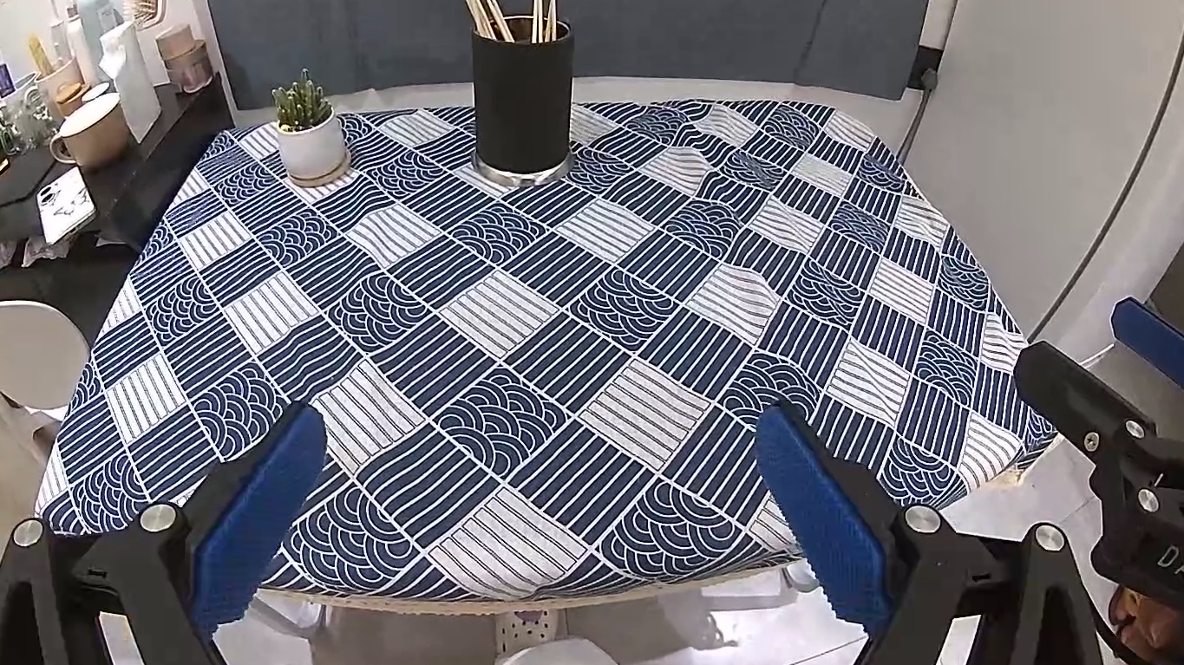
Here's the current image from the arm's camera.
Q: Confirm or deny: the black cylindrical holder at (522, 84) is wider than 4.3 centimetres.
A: Yes
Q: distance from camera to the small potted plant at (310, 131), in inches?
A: About 21.0 inches
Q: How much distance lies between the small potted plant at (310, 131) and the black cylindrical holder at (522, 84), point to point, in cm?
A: About 23.6 centimetres
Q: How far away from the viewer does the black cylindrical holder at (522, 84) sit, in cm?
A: About 50.5 centimetres
